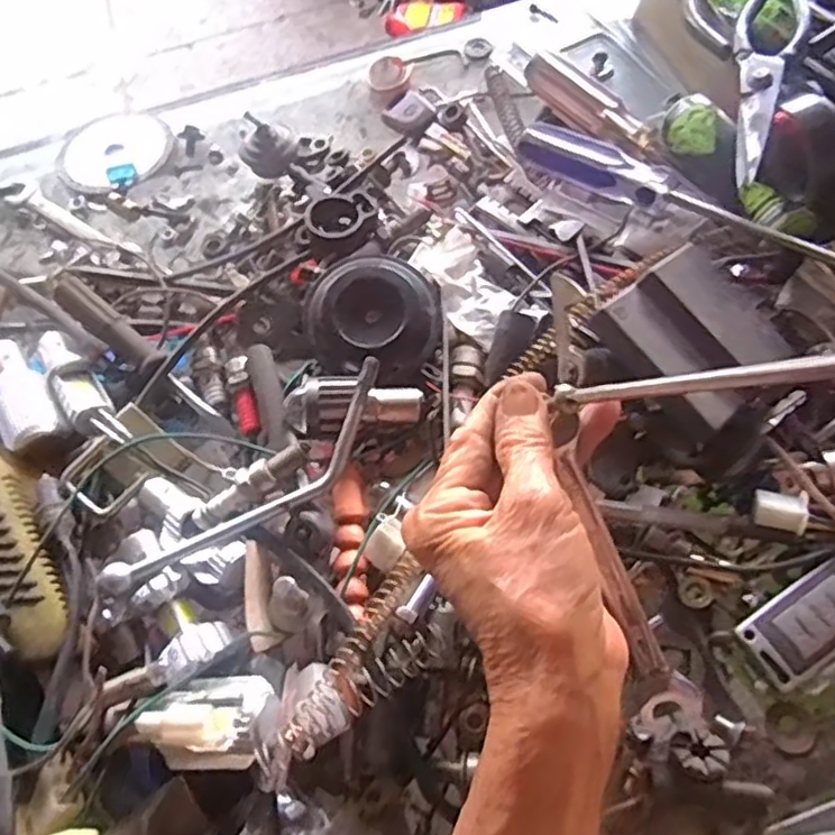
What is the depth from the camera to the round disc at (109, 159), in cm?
48.4
